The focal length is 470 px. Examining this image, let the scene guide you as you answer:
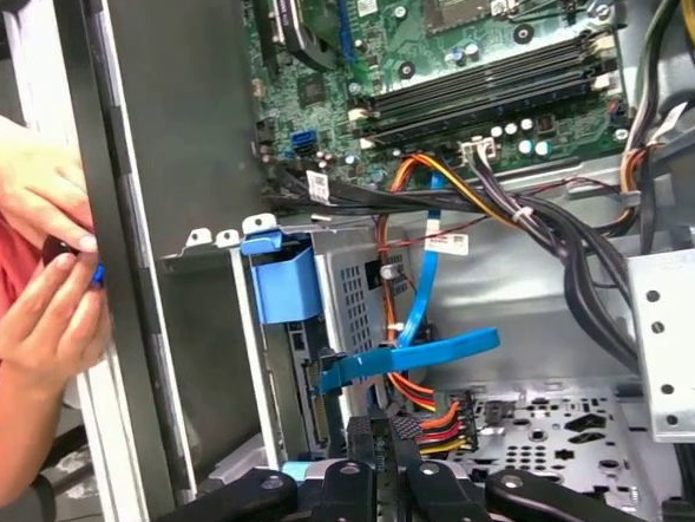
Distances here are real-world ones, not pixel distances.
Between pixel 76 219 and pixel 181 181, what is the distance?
0.205 meters

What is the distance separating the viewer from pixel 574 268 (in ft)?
0.675

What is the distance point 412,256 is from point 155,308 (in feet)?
0.593

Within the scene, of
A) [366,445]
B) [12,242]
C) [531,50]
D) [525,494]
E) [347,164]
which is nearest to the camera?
[525,494]

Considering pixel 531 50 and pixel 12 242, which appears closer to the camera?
pixel 531 50

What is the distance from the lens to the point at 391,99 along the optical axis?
1.030ft

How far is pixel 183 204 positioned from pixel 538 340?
0.792 ft

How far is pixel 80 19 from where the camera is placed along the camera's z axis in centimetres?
21.3

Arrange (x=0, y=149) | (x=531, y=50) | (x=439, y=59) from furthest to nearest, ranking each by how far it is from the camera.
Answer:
(x=0, y=149) > (x=439, y=59) > (x=531, y=50)

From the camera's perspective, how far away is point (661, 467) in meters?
0.196

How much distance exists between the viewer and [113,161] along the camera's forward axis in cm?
21.6

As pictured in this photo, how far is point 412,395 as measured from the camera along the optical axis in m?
0.243

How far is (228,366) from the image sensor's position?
0.285 meters

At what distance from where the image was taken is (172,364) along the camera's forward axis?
221 millimetres

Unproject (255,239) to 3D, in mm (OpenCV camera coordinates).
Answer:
(-39, -9, 202)

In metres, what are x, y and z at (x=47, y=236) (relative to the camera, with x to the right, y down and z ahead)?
(-0.273, -0.022, 0.425)

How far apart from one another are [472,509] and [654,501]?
131 millimetres

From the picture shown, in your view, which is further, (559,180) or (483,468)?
(559,180)

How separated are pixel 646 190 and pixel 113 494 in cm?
55.0

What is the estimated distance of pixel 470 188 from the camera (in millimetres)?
252

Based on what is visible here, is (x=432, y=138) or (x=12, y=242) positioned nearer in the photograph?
(x=432, y=138)

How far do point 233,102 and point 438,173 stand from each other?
15.8cm

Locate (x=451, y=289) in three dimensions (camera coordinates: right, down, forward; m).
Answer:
(0.074, 0.021, 0.335)
